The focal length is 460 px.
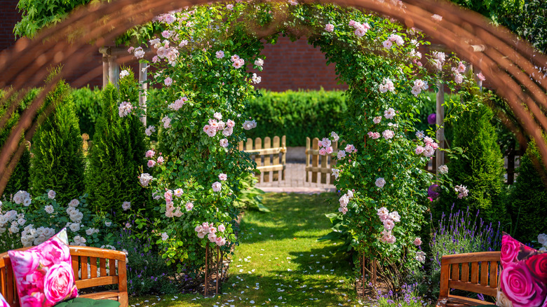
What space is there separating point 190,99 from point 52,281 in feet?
5.95

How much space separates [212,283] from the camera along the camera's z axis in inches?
180

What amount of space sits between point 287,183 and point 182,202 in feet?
17.8

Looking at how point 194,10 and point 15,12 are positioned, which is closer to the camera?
point 194,10

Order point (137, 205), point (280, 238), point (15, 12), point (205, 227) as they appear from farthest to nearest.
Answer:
point (15, 12) > point (280, 238) > point (137, 205) > point (205, 227)

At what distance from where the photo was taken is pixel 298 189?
28.4 feet

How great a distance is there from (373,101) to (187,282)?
2.51 metres

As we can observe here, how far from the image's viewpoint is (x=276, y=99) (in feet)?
36.3

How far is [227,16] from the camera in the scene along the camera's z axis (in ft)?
13.5

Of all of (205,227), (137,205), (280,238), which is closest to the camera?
(205,227)

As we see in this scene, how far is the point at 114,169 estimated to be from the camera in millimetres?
4621

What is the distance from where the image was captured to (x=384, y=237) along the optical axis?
13.1 feet

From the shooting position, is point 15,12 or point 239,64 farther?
point 15,12

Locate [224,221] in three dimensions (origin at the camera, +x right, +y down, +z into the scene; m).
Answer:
(-0.45, 0.62, 4.21)

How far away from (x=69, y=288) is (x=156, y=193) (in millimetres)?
1175

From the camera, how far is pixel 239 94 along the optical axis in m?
4.21

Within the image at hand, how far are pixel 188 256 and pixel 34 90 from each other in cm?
523

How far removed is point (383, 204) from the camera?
4.12 meters

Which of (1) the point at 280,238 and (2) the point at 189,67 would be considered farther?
(1) the point at 280,238

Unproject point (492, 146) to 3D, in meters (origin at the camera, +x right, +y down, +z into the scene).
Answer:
(2.22, -0.07, 4.70)

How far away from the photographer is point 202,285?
15.0 ft

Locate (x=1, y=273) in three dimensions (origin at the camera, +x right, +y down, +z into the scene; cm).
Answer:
(-170, 75, 289)

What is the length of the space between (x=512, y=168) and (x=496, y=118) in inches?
33.5
